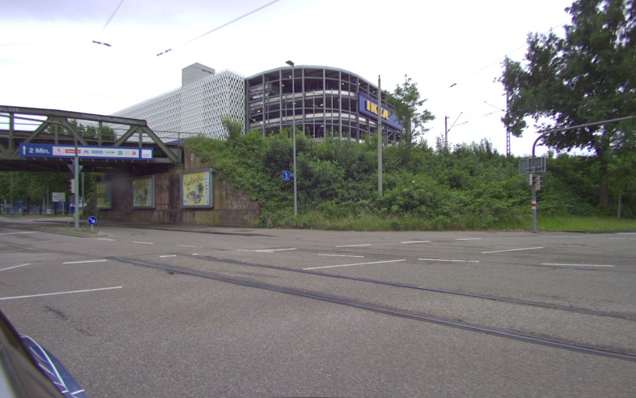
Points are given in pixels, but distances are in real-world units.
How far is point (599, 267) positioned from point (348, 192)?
1567 cm

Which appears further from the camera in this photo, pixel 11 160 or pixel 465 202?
pixel 11 160

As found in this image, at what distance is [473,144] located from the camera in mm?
35824

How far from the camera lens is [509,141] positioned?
3891 centimetres

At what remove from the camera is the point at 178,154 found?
28.3 metres

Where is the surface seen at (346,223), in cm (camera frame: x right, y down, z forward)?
(197, 142, 1912)

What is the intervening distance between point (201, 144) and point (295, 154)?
7.83 metres

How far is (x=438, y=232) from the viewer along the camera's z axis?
17.9m

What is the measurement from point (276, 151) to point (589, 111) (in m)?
25.3

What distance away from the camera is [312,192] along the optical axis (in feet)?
72.8

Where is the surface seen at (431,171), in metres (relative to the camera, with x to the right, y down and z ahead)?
(9.51, -2.04, 26.60)

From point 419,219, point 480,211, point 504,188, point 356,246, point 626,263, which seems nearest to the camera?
point 626,263

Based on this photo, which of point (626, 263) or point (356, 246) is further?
point (356, 246)

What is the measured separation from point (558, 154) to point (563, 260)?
133ft

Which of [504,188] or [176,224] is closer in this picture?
[504,188]

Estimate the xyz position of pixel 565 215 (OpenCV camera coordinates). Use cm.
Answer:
(1901, 126, 2485)

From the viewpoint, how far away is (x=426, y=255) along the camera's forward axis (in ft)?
31.2

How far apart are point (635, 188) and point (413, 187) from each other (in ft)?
90.8

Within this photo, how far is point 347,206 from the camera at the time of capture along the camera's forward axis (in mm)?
21315

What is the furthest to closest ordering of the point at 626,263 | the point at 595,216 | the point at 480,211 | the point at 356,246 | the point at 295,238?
the point at 595,216
the point at 480,211
the point at 295,238
the point at 356,246
the point at 626,263

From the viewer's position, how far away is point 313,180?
22974 millimetres

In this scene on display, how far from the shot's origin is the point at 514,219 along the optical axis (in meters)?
21.3

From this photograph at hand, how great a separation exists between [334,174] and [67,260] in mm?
15656
